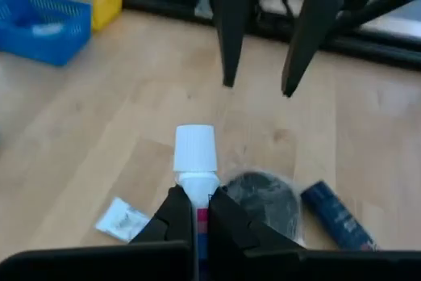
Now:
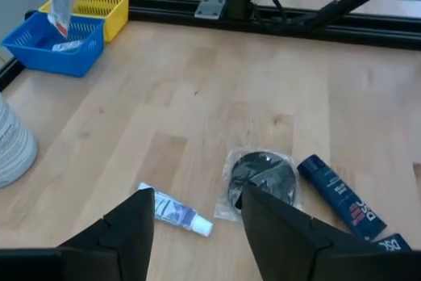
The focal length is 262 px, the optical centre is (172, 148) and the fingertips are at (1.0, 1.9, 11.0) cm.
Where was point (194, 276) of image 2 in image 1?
out of view
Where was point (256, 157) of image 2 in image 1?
[253, 177]
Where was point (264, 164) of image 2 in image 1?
[262, 186]
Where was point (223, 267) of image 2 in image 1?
out of view
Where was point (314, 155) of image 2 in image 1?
[320, 182]
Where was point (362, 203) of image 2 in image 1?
[373, 243]
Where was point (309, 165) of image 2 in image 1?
[315, 195]
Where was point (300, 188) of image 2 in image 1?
[302, 218]
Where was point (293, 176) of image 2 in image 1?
[294, 203]
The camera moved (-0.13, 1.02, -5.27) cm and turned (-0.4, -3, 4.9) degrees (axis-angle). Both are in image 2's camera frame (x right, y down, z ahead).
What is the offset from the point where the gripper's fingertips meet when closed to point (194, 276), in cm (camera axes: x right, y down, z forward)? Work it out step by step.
In image 1: out of view, so can't triangulate
Depth: about 26.0 cm
Right of the camera: about 2.3 cm
Down from the camera: about 12.8 cm
From the fingertips = (right, down, depth) - fingertips = (2.3, 12.8, 26.0) - (1.0, 1.9, 11.0) = (1.3, 10.9, 15.0) cm
Between the fingers? no
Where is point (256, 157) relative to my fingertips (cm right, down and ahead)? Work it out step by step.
In image 1: (253, 177)
Lens distortion: small
With the camera's turn undone = (253, 177) rotated by (0.4, 3, -4.9) degrees = (270, 168)
Parallax in x = 270 - 256 = 14 px
Pixels from centre = 270 - 172 = 98 px
Depth = (focal length * move right - pixels from centre * move ahead) / parallax = (262 * (-0.13) - 98 * (-5.27)) / 14 = (-34.06 - (-516.46)) / 14 = 482.4 / 14 = 34.5 cm
Right of the camera = (x - centre x) * depth / focal length = (256 - 172) * 34.5 / 262 = 11.1 cm
Down from the camera = (y - centre y) * depth / focal length = (157 - 148) * 34.5 / 262 = 1.2 cm
From the fingertips = (right, down, depth) - fingertips = (11.1, 1.2, 34.5) - (1.0, 1.9, 11.0) = (10.1, -0.7, 23.5) cm
Between the fingers? no
